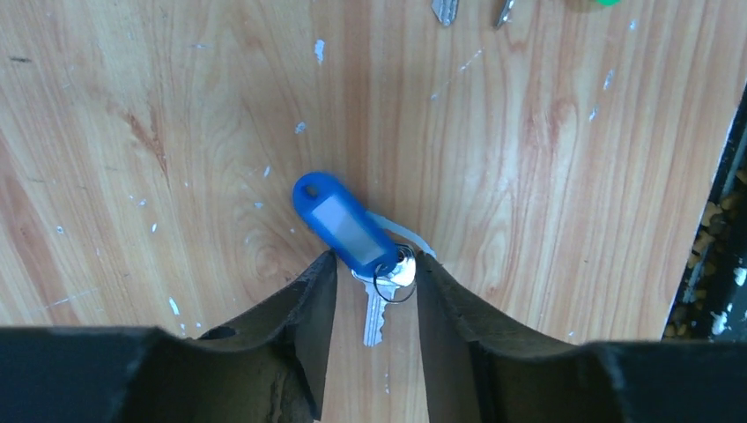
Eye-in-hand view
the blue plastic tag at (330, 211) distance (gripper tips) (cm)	3
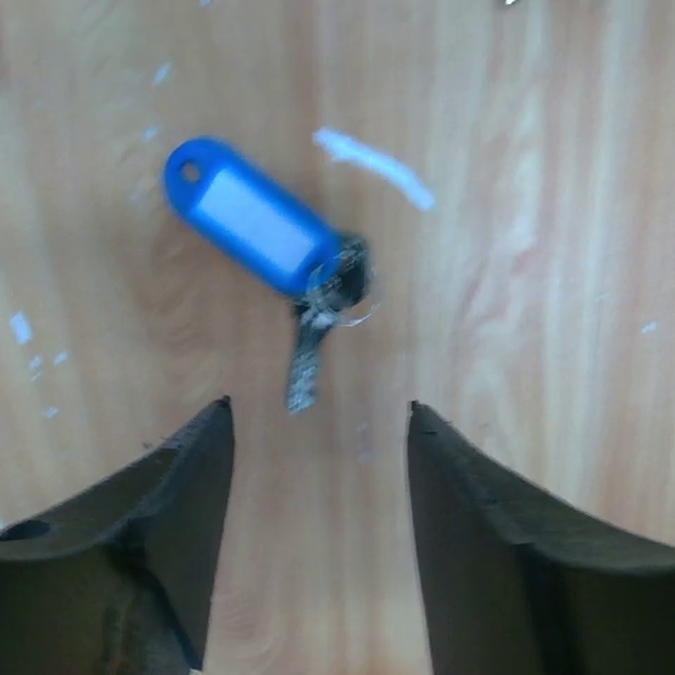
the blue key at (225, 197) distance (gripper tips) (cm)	6
